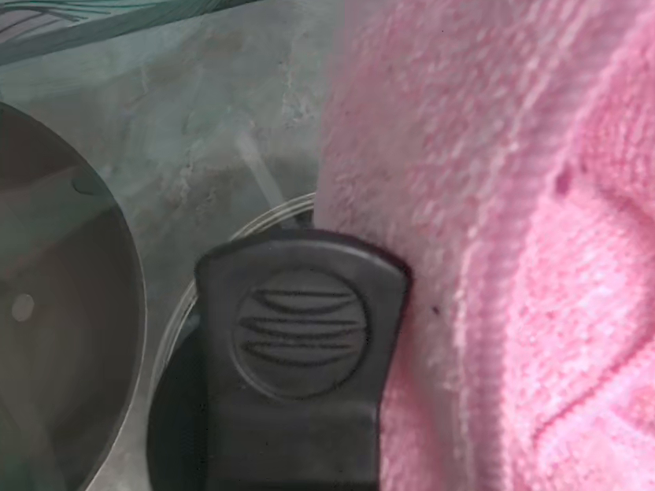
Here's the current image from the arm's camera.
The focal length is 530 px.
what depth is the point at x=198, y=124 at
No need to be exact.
The point at x=198, y=124 sits about 47 centimeters away.
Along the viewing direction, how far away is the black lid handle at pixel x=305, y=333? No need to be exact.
Estimated at 8 centimeters.
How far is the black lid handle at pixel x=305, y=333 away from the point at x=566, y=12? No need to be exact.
Approximately 6 centimeters.
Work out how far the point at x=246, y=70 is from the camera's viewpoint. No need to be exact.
Approximately 50 centimeters.
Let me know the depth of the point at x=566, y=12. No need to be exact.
I'd say 8 centimeters.
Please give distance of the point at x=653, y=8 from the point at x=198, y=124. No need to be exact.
Roughly 43 centimeters in a straight line.
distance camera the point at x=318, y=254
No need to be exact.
About 8 centimeters from the camera.
